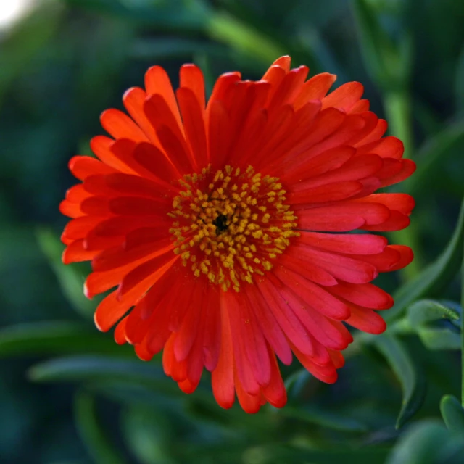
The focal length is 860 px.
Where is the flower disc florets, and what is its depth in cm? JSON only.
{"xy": [230, 224], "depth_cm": 13.4}
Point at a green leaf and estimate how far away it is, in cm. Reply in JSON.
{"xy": [111, 373], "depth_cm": 14.6}
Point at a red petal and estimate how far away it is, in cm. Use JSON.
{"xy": [344, 96], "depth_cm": 11.2}
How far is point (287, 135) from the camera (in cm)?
11.6
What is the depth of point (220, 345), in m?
0.122
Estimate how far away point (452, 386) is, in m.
0.159
